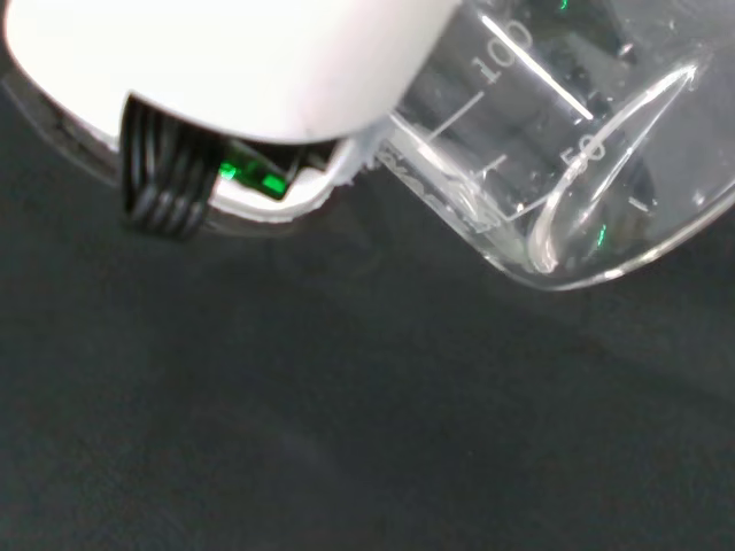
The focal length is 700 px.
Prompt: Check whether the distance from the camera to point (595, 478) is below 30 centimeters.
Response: yes

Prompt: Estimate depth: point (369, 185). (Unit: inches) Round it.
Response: Looks like 10 inches.

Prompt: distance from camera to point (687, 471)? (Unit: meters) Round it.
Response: Its depth is about 0.23 meters.

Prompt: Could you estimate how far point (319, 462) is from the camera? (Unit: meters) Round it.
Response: Roughly 0.22 meters from the viewpoint.

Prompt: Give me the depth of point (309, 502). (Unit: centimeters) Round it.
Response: Close to 22 centimeters.

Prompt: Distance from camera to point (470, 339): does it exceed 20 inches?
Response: no

